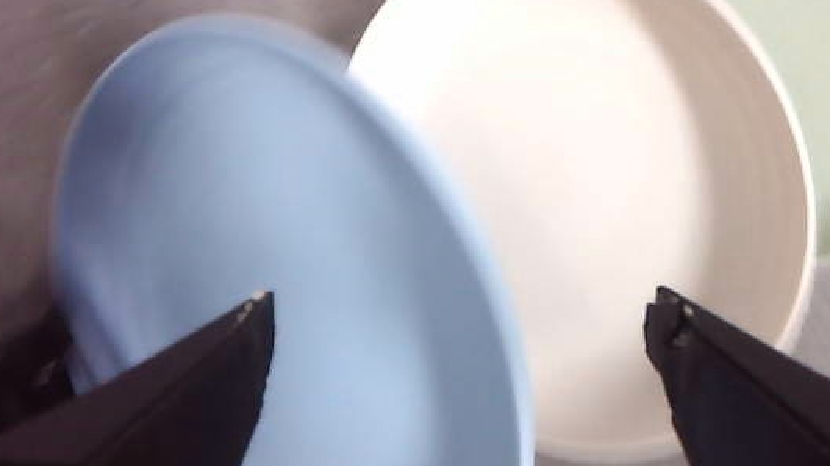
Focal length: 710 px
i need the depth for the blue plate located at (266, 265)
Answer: 9.2 inches
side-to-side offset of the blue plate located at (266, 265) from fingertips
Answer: Left by 2.6 inches
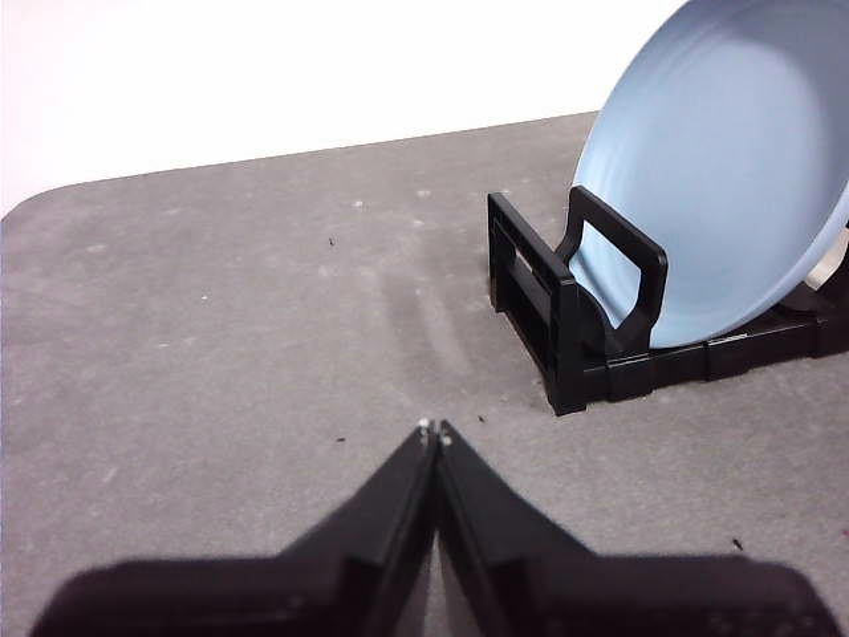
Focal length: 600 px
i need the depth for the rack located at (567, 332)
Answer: 11.2 inches
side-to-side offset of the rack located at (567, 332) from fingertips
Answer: Right by 2.5 inches
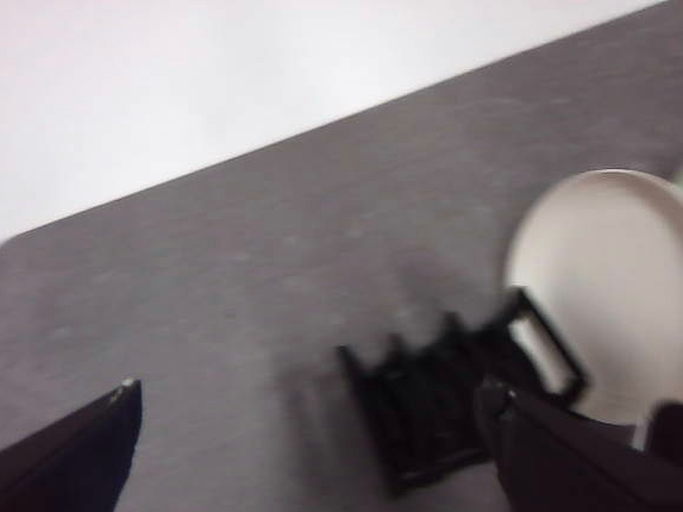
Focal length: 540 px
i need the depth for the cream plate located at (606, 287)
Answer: 18.0 inches
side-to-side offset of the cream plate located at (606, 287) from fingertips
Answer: Right by 9.8 inches
